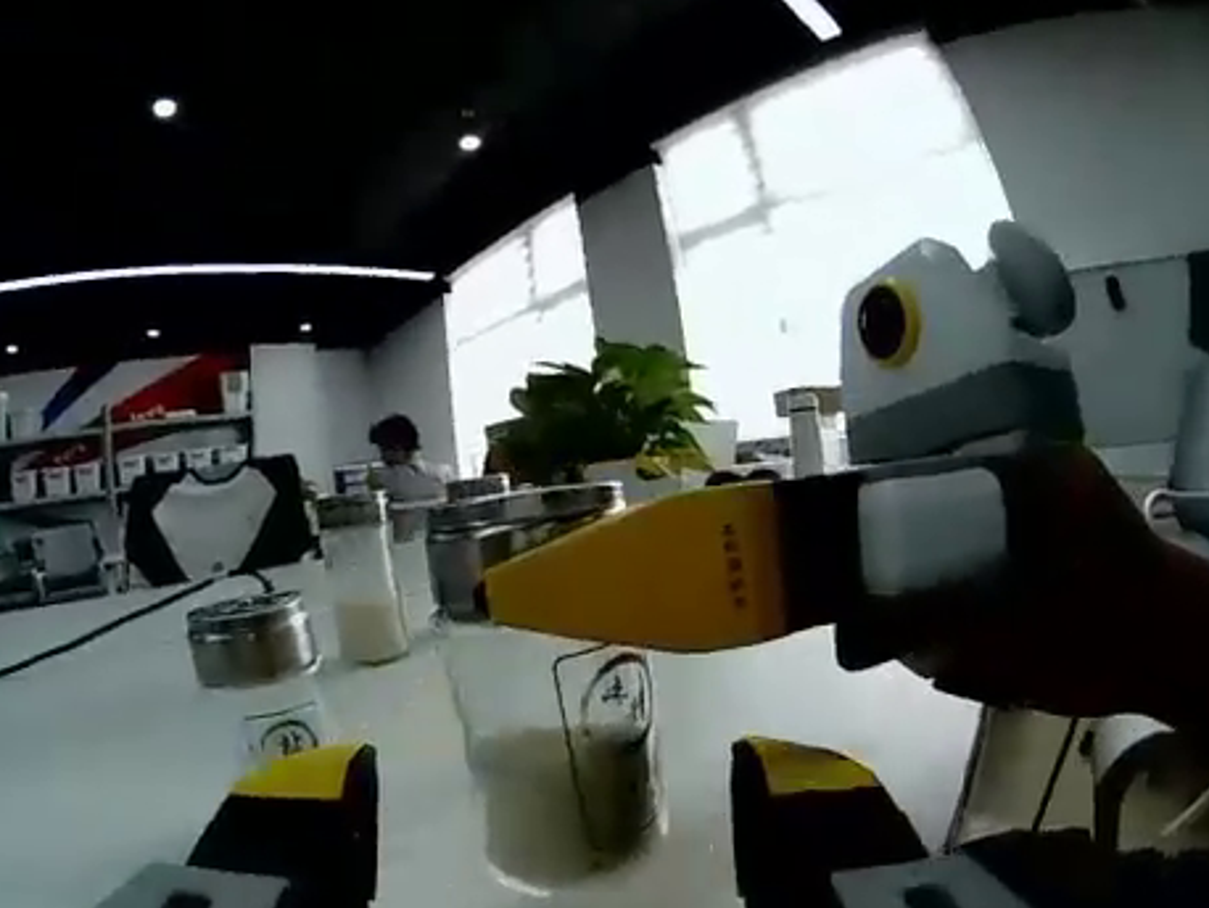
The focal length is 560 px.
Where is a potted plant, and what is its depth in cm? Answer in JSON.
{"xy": [626, 407], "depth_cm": 96.6}
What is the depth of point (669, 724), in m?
0.23
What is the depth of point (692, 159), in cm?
249.1
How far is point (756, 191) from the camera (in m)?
2.26
